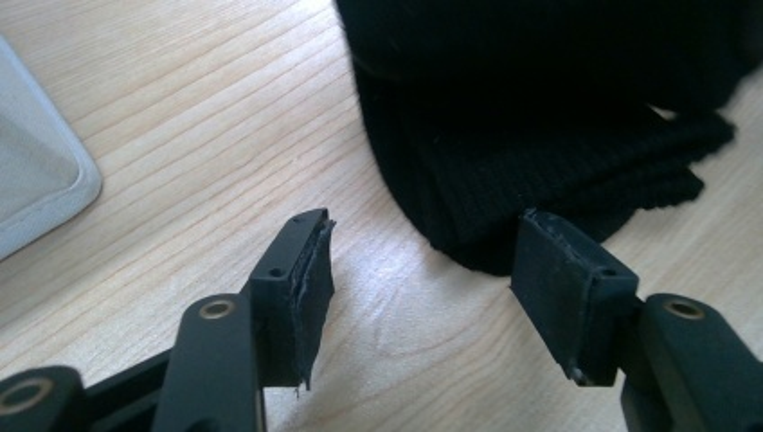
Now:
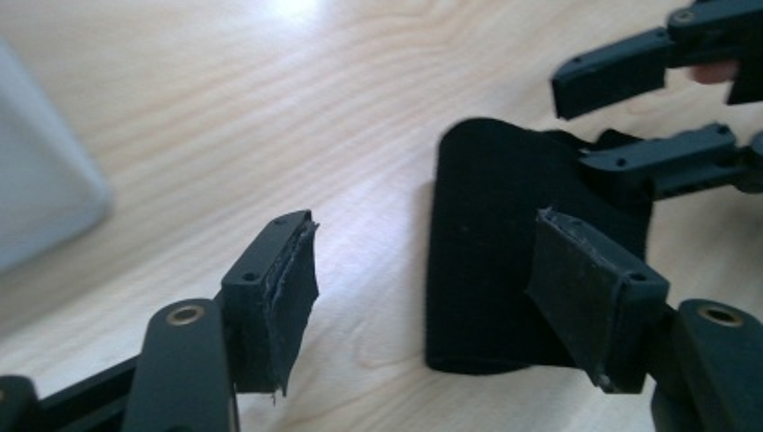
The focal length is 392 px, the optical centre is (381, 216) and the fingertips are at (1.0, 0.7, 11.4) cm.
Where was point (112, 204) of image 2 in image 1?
[100, 186]
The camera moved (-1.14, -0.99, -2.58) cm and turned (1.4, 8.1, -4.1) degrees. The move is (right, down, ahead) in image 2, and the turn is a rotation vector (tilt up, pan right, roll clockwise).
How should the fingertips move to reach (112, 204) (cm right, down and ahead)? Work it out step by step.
Match in image 1: (100, 186)
Lens distortion: small
Without the rotation = (100, 186) rotated by (-1.4, -8.1, 4.1) degrees = (10, 168)
Shift in x = 10 - 112 = -102 px
Pixels from centre = 10 - 381 = -371 px
Depth = (focal length × move right - pixels from centre × move ahead) / shift = (392 × (-1.14) - (-371) × (-2.58)) / (-102) = (-446.88 - 957.18) / (-102) = -1404.06 / (-102) = 13.8 cm
Right of the camera = (x - centre x) × depth / focal length = (112 - 381) × 13.8 / 392 = -9.5 cm
Down from the camera = (y - centre y) × depth / focal length = (204 - 216) × 13.8 / 392 = -0.4 cm
Offset = (right, down, depth) - fingertips = (-9.5, -0.4, 13.8) - (1.0, 0.7, 11.4) = (-10.5, -1.1, 2.4) cm
If I closed now, would that point be between the fingertips? no
